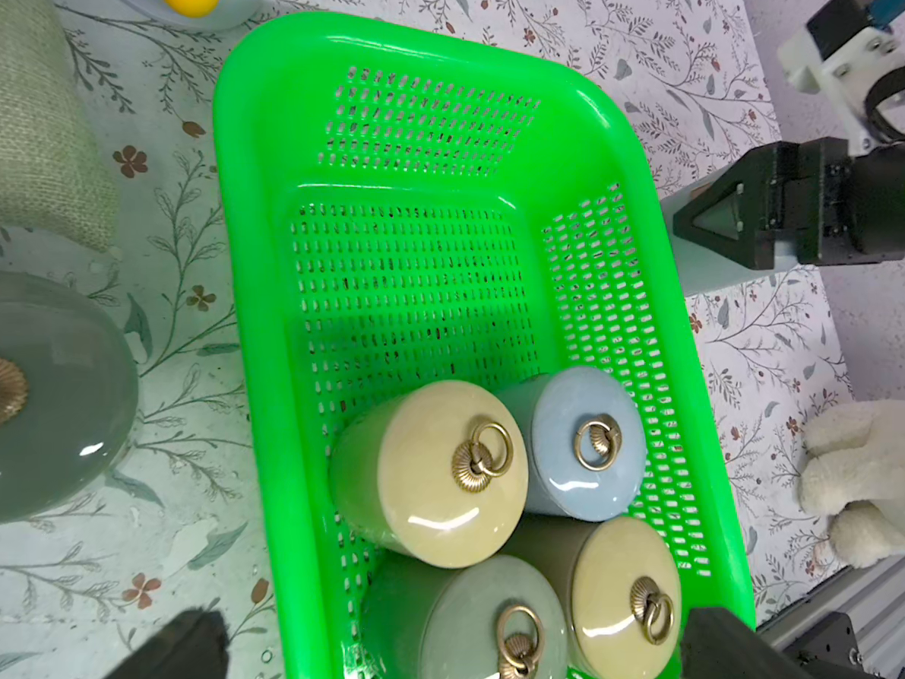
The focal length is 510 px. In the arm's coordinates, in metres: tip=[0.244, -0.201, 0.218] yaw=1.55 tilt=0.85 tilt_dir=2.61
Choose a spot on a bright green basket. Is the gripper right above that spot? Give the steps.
Bright green basket: pixel (450, 242)
Spot straight below the gripper: (323, 561)
Error right in the image ≈ 0.098 m
Error up in the image ≈ 0.180 m
Image right, in the arm's axes = (cos(yaw), sin(yaw)) = (cos(1.55), sin(1.55)) = (0.021, 1.000)
Image up, in the arm's axes = (-sin(yaw), cos(yaw)) = (-1.000, 0.021)
Move = error right × image right + error up × image up = 0.098 × (0.021, 1.000) + 0.180 × (-1.000, 0.021) = (-0.178, 0.102) m
Target = tip + move = (0.244, -0.201) + (-0.178, 0.102) = (0.066, -0.099) m
Distance to move = √((-0.178)² + 0.102²) = 0.205 m
Lined up (within 0.02 m)? 0.205 ≥ 0.02, so no
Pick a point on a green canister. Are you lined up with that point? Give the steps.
Green canister: pixel (465, 634)
Spot straight below the gripper: (323, 561)
Error right in the image ≈ 0.062 m
Error up in the image ≈ -0.032 m
Image right, in the arm's axes = (cos(yaw), sin(yaw)) = (cos(1.55), sin(1.55)) = (0.021, 1.000)
Image up, in the arm's axes = (-sin(yaw), cos(yaw)) = (-1.000, 0.021)
Move = error right × image right + error up × image up = 0.062 × (0.021, 1.000) + (-0.032) × (-1.000, 0.021) = (0.033, 0.061) m
Target = tip + move = (0.244, -0.201) + (0.033, 0.061) = (0.277, -0.140) m
Distance to move = √(0.033² + 0.061²) = 0.069 m
Lined up (within 0.02 m)? 0.069 ≥ 0.02, so no
